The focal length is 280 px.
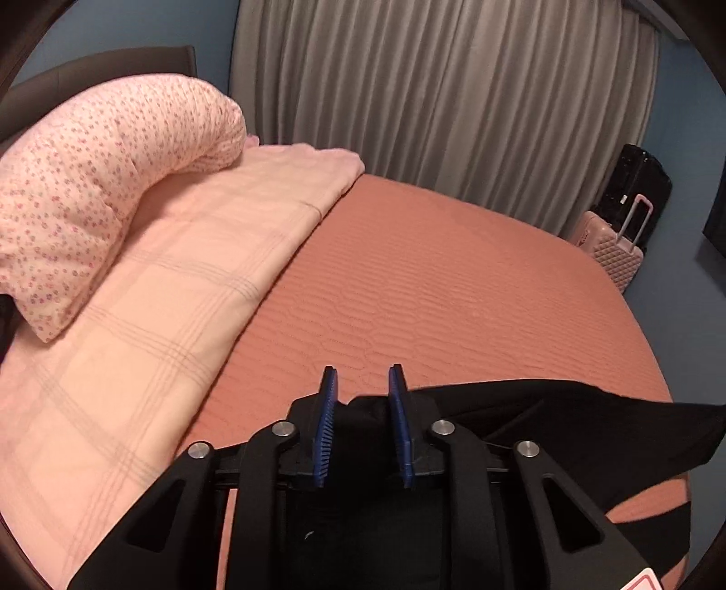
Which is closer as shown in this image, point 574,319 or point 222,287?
point 222,287

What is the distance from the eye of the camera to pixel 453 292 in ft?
1.774

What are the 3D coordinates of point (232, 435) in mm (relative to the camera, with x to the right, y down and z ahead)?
(-155, 153, 277)

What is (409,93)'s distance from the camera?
1113mm

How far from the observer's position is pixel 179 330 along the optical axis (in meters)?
0.310

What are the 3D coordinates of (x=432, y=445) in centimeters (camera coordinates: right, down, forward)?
(2.0, 4.2, 7.4)

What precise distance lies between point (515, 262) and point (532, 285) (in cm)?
9.9

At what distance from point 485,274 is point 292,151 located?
0.801 metres

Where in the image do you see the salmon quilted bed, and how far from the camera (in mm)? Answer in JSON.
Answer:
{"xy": [454, 282], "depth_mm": 568}

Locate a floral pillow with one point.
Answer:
(91, 191)

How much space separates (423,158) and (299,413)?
1454 millimetres

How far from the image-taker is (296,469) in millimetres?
65

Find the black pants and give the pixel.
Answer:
[567,427]

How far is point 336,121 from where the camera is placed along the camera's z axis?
4.230 ft

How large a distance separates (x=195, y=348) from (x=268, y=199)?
0.416 m

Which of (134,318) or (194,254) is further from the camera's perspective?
(194,254)

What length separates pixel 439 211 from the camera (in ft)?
2.795

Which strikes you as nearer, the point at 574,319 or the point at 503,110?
the point at 574,319

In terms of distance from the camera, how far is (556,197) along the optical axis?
48.85 inches

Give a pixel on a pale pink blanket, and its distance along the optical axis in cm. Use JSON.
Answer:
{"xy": [173, 291], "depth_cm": 35.3}

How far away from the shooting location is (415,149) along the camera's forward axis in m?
1.302
